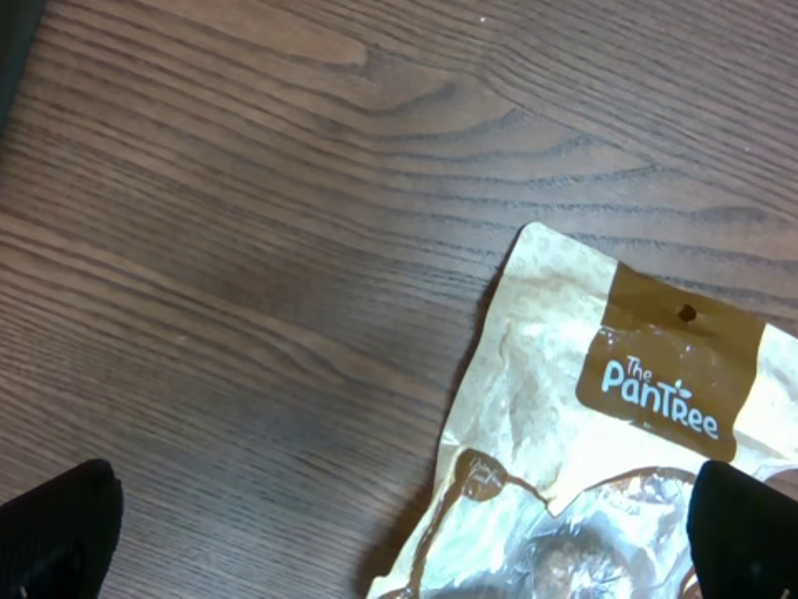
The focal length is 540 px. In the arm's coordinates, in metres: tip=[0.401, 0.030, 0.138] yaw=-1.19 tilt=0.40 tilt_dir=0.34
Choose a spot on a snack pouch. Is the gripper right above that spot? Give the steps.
Snack pouch: at (630, 381)
Where the gripper would land: (389, 358)
Gap right in the image ≈ 0.097 m
Gap up in the image ≈ -0.004 m
Image right, in the arm's axes = (cos(yaw), sin(yaw)) = (cos(-1.19), sin(-1.19)) = (0.372, -0.928)
Image up, in the arm's axes = (-sin(yaw), cos(yaw)) = (0.928, 0.372)
Move = gap right × image right + gap up × image up = 0.097 × (0.372, -0.928) + (-0.004) × (0.928, 0.372) = (0.032, -0.092) m
Goal = tip + move = (0.401, 0.030) + (0.032, -0.092) = (0.433, -0.062) m
Length of the move = √(0.032² + (-0.092)²) = 0.097 m
Lined up (within 0.02 m)? 0.097 ≥ 0.02, so no
